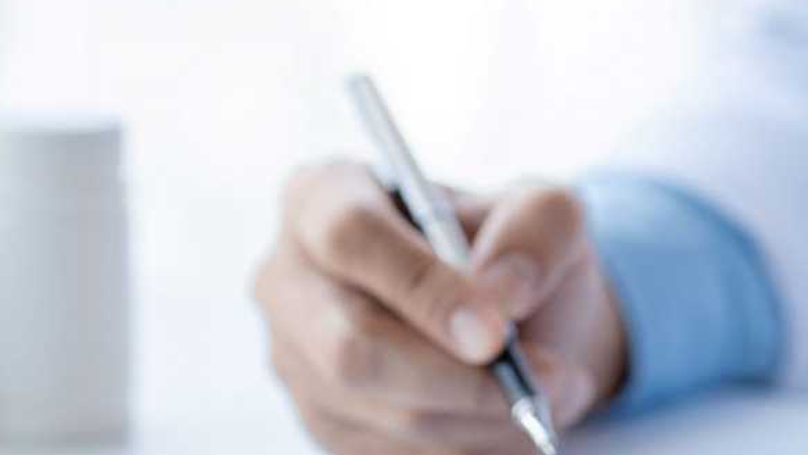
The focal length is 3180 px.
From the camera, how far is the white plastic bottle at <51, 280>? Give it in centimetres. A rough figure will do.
approximately 100 cm

